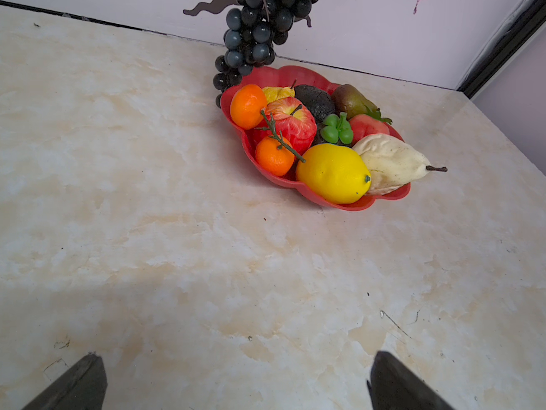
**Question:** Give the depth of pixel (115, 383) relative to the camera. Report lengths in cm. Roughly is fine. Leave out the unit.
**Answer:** 18

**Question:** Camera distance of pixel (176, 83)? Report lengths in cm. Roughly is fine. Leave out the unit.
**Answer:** 40

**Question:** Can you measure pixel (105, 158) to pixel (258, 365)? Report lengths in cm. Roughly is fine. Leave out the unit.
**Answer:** 24

